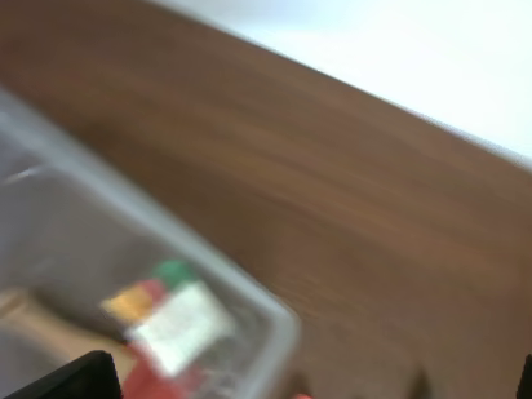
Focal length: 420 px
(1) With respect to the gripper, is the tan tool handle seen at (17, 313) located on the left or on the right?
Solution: left
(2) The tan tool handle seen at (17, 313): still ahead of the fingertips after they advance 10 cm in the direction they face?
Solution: Yes.
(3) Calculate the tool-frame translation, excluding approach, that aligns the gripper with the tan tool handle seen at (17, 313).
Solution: Left by 25.9 cm, down by 15.3 cm.
